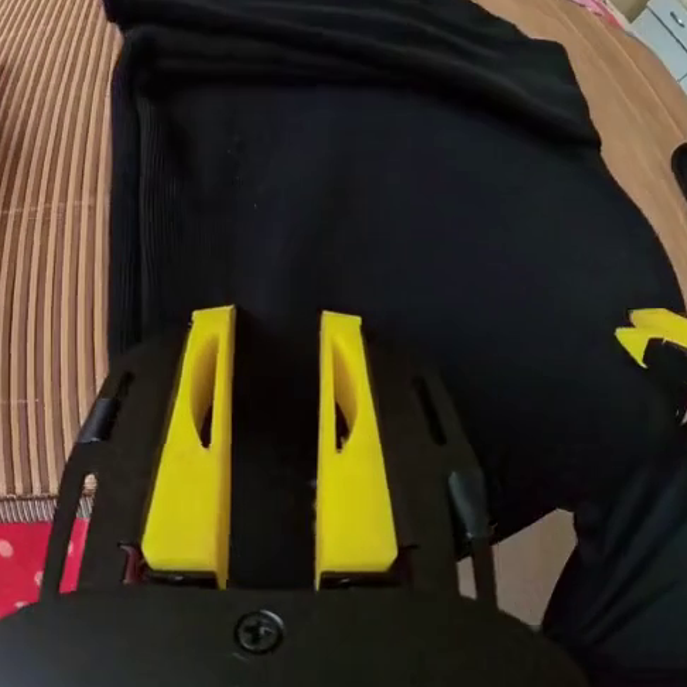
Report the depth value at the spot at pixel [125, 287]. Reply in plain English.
The range from the camera to the spot at pixel [125, 287] is 16.2 cm.

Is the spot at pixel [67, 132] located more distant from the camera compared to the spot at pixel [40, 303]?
yes

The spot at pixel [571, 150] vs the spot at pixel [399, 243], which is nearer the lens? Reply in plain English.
The nearer to the camera, of the spot at pixel [571, 150] and the spot at pixel [399, 243], is the spot at pixel [399, 243].

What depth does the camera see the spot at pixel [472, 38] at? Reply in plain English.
The camera sees the spot at pixel [472, 38] at a depth of 35.1 cm.

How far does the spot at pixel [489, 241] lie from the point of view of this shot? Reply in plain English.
The picture puts the spot at pixel [489, 241] at a depth of 25.7 cm.

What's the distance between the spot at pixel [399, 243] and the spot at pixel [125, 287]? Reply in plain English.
The spot at pixel [399, 243] and the spot at pixel [125, 287] are 15.2 cm apart.

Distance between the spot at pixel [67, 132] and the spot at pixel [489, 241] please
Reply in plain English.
The spot at pixel [67, 132] and the spot at pixel [489, 241] sit about 28.0 cm from each other.

